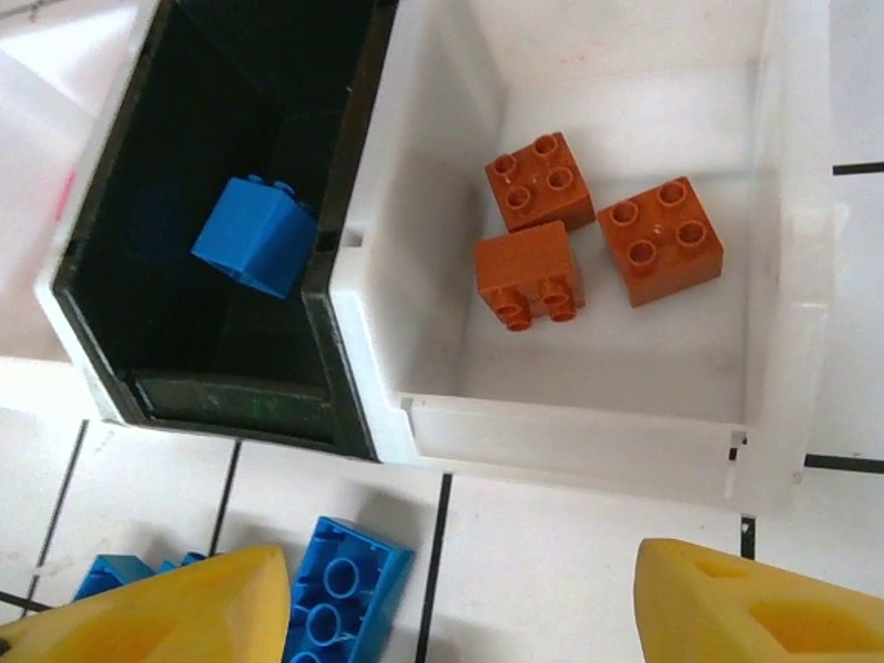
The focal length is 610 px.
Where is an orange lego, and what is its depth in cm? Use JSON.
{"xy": [539, 184], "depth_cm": 22.2}
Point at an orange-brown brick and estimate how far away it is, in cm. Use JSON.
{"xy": [662, 238], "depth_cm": 19.8}
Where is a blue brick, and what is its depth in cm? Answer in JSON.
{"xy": [255, 238], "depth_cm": 25.1}
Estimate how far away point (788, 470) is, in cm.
14.6
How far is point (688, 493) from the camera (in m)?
0.16
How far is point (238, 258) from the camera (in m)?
0.25
